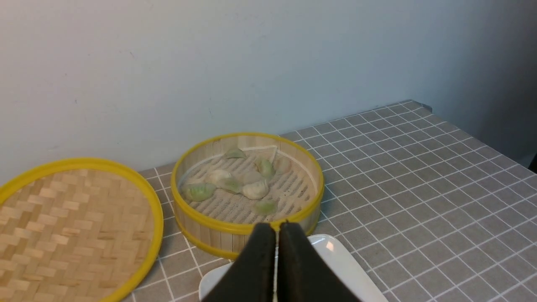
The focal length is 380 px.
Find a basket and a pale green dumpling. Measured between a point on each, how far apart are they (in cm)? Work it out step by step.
Basket: at (217, 220), depth ≈ 54.9 cm
Pale green dumpling: at (198, 192), depth ≈ 63.5 cm
Difference in the image plane ≈ 5.4 cm
Depth difference = 63.5 − 54.9 = 8.6 cm
Total distance = √(difference in the image plane² + depth difference²) = √(5.4² + 8.6²) = 10.2 cm
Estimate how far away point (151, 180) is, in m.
0.728
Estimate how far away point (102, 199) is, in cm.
61.4
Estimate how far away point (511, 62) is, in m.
1.200
